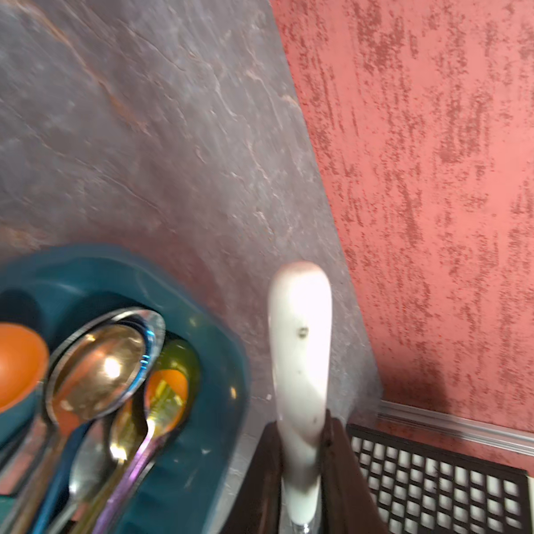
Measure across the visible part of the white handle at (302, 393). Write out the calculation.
Physical size: about 1.3 cm
Edge pixels: (275, 393), (326, 393)
Size in the image = 326 - 275 = 51 px
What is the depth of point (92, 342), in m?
0.158
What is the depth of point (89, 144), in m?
0.184
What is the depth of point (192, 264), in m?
0.252
